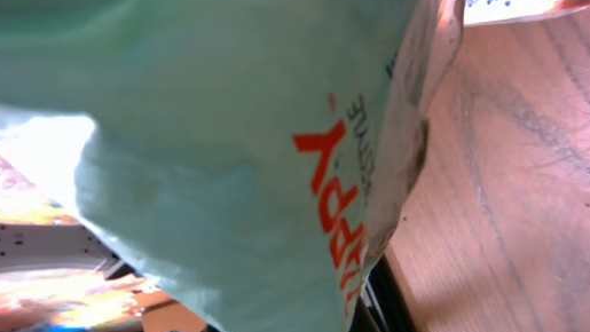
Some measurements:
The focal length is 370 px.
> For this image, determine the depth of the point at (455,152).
About 20.7 cm
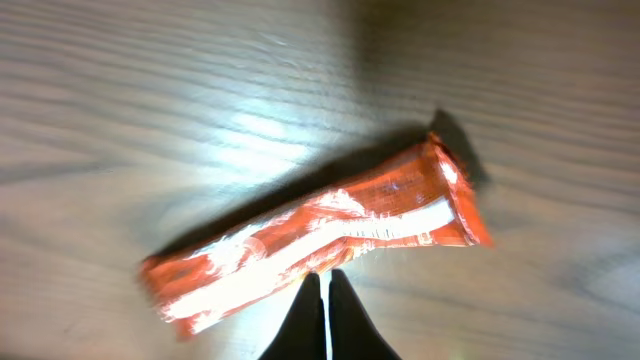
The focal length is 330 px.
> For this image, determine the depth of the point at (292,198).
About 16.2 cm
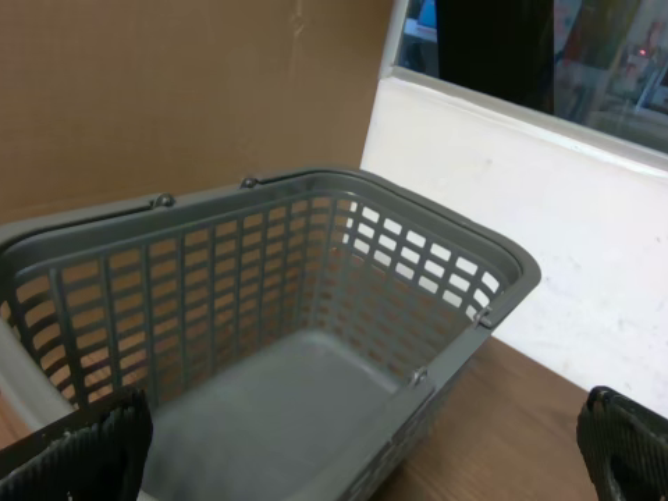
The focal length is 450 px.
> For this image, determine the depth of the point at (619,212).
About 61.5 cm
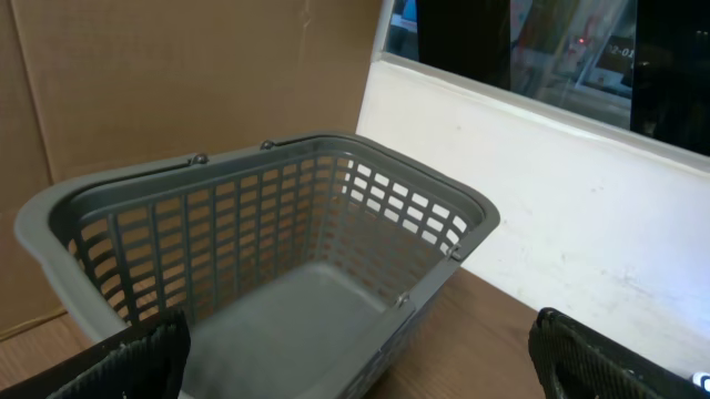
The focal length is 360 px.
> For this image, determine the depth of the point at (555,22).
About 61.6 cm
